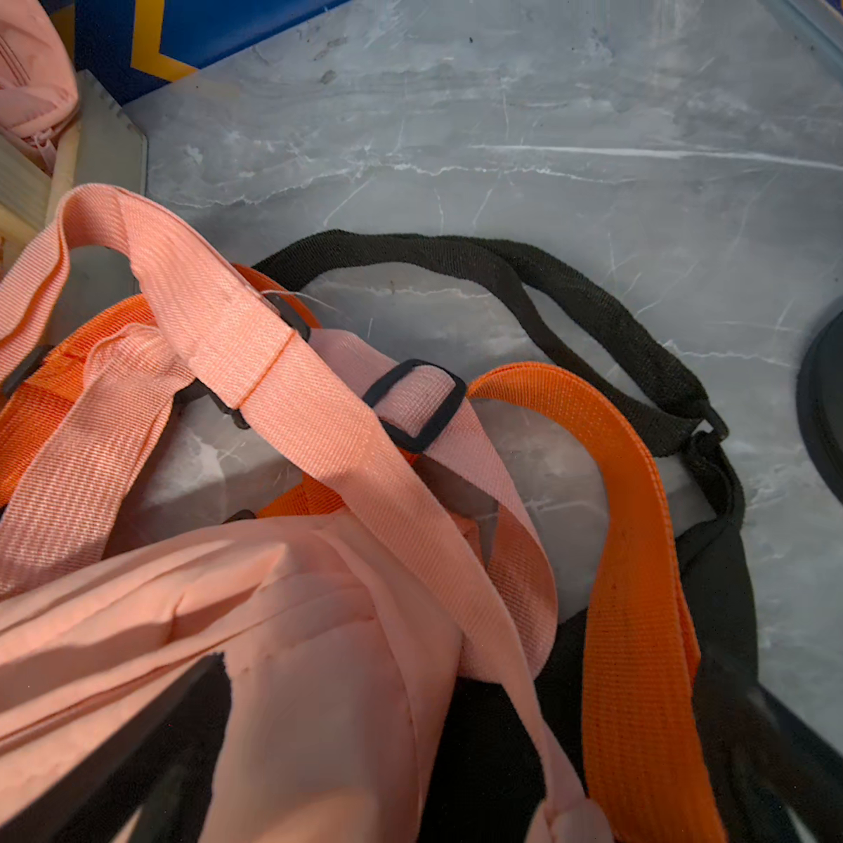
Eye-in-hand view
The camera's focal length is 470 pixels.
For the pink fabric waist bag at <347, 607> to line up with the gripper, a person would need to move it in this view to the right.
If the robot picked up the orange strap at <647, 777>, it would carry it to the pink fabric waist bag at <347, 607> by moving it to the left in the frame.
